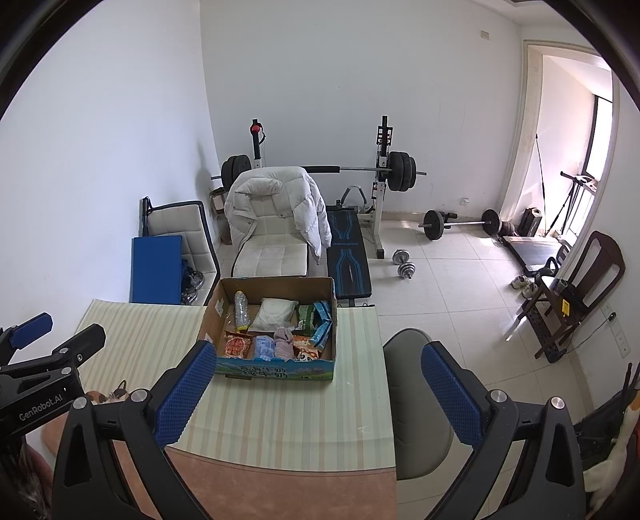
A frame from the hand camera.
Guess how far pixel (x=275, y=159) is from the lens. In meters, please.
2.07 meters.
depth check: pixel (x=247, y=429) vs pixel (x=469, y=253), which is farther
Pixel (x=469, y=253).
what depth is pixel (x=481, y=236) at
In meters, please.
2.27 meters.
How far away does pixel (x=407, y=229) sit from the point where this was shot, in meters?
2.36 meters.
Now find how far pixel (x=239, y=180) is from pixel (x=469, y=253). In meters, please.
2.10 meters.
